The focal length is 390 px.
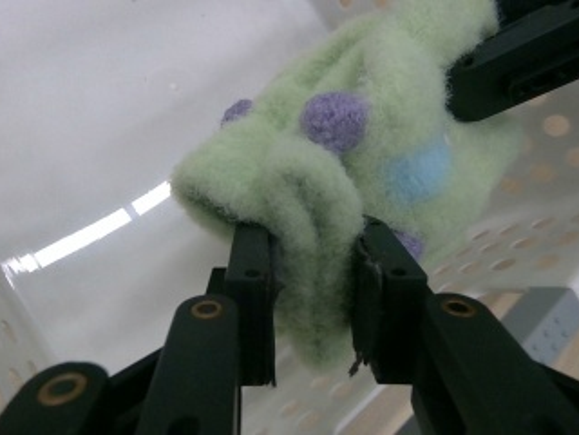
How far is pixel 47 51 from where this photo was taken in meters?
0.165

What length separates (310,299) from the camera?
0.314 feet

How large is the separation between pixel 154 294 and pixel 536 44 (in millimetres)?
148

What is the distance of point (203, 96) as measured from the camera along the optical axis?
0.184 m

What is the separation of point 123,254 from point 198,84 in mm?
86

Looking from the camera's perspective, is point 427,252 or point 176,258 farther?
point 176,258

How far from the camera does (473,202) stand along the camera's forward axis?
0.379 feet

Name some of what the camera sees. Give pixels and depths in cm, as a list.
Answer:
- sock (362, 164): 9.3 cm

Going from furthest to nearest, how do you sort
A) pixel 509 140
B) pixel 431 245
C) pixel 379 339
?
pixel 509 140
pixel 431 245
pixel 379 339

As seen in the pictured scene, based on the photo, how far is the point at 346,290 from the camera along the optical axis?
0.095m

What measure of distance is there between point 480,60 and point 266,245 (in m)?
0.070

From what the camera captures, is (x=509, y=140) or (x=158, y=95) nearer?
(x=509, y=140)

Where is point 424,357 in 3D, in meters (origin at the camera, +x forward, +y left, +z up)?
(0.071, -0.024, -0.025)

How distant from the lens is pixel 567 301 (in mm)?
131

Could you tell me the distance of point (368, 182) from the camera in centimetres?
9.6

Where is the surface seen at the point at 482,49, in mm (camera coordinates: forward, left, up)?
(100, -48, 42)

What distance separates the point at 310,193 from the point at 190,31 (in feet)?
0.474

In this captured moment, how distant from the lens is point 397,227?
101 mm
